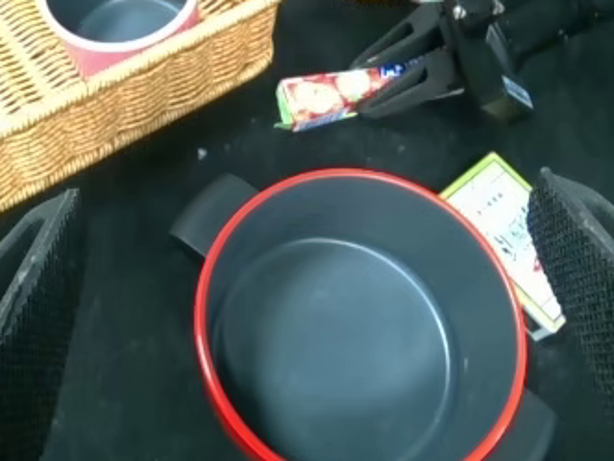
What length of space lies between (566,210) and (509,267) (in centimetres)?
23.3

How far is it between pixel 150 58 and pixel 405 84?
150 millimetres

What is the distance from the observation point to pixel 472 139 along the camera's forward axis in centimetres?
39.5

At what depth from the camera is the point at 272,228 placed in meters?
0.31

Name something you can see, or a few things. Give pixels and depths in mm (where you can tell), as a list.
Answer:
- flat beige card box (503,234)
- red pot (356,336): 325 mm

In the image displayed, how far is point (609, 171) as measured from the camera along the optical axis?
405 mm

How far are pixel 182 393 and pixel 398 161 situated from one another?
0.19 m

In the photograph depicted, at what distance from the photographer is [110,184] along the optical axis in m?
0.34

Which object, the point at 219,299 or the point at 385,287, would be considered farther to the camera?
the point at 385,287

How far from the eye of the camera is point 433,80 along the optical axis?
1.130ft

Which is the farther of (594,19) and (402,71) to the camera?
(402,71)

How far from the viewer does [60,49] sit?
363 mm

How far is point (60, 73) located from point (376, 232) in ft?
0.71

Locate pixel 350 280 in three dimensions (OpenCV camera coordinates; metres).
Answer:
(0.024, 0.028, 0.336)

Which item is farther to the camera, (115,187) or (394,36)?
(394,36)

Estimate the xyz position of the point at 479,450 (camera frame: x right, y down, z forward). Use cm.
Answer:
(6.9, 8.8, 24.6)

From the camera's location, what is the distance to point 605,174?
40.2 centimetres

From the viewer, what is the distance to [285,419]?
0.30 m
